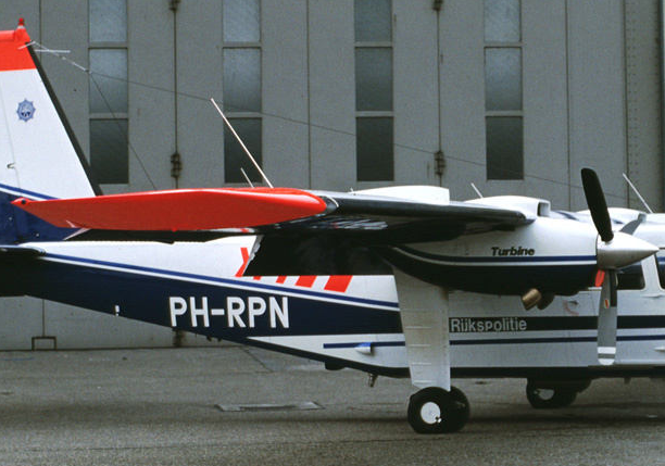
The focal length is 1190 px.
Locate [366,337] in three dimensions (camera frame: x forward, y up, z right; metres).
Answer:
(12.81, -1.11, 0.37)

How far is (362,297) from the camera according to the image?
12.8 m

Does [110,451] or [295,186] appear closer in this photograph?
[110,451]

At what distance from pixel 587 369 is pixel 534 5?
40.1 feet

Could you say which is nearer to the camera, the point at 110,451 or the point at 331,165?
the point at 110,451

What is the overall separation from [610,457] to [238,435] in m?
3.69

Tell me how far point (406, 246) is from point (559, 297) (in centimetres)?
178

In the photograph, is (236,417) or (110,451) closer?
(110,451)

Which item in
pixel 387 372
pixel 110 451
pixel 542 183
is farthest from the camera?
pixel 542 183

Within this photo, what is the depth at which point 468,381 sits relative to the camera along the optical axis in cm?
1684

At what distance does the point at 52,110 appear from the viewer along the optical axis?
1382 cm

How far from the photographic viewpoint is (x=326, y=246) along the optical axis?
1137 centimetres

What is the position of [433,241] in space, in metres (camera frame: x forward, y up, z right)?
(11.26, -0.08, 0.95)

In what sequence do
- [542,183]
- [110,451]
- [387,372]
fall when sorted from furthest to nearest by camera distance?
1. [542,183]
2. [387,372]
3. [110,451]

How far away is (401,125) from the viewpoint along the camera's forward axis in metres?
22.7

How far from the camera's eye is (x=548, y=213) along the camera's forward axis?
38.5ft

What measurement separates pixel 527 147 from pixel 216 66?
6.11m

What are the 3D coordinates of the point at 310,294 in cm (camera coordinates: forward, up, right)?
(1295, -67, -23)

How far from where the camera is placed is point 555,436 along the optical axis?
11038 mm

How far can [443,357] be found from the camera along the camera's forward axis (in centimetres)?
1174

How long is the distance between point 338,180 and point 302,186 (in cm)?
69

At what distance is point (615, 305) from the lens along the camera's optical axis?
11657 millimetres

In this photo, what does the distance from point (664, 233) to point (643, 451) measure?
3072 millimetres
